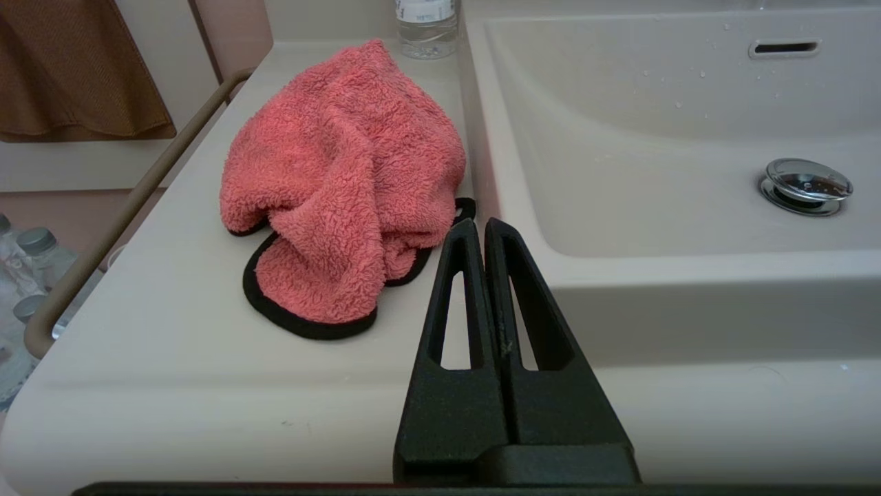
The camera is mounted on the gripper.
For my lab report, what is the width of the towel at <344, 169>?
For the towel at <344, 169>, the width is 151mm.
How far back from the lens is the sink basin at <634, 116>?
From the viewpoint of this photo, the sink basin at <634, 116> is 464mm away.
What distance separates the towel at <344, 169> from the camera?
The distance between the camera and the towel at <344, 169> comes out to 212mm.
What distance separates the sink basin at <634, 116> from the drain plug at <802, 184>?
Straight-line distance, the sink basin at <634, 116> to the drain plug at <802, 184>: 162mm.
